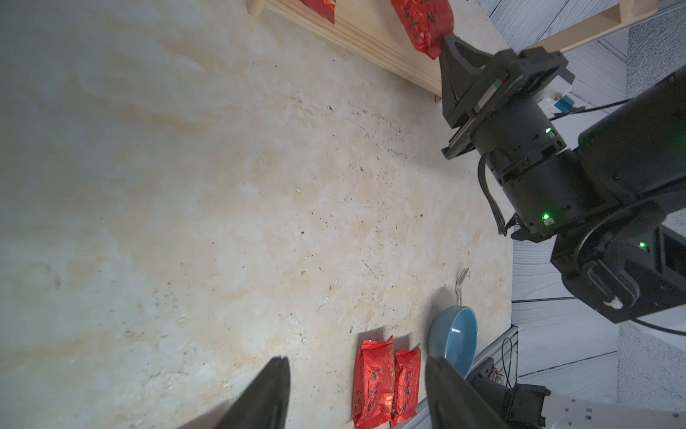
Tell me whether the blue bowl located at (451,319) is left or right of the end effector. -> right
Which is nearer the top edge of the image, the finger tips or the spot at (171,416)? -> the finger tips
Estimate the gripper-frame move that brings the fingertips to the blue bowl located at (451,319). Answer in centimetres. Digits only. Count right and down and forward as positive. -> (16, 20, 21)
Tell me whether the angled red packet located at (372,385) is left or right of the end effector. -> right
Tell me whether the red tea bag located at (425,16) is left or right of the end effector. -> right
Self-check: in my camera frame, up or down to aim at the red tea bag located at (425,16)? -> up
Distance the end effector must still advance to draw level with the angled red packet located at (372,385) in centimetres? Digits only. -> 11
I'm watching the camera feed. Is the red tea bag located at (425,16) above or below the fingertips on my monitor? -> above
